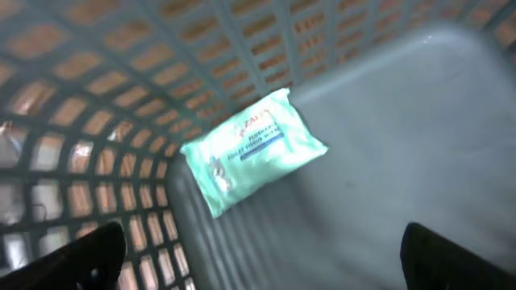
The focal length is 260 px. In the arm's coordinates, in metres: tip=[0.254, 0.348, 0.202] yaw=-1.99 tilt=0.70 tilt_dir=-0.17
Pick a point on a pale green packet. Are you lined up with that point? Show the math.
Pale green packet: pixel (251, 151)
Spot straight below the gripper: (294, 217)
Offset right in the picture ≈ -0.040 m
Offset up in the picture ≈ 0.065 m
Picture right, in the arm's axes = (cos(yaw), sin(yaw)) = (cos(-1.99), sin(-1.99)) = (-0.407, -0.913)
Picture up, in the arm's axes = (-sin(yaw), cos(yaw)) = (0.913, -0.407)
Move = offset right × picture right + offset up × picture up = -0.040 × (-0.407, -0.913) + 0.065 × (0.913, -0.407) = (0.076, 0.010) m
New position = tip + move = (0.254, 0.348) + (0.076, 0.010) = (0.330, 0.358) m
Distance to move = √(0.076² + 0.010²) = 0.077 m
Lined up (within 0.02 m)? 0.077 ≥ 0.02, so no
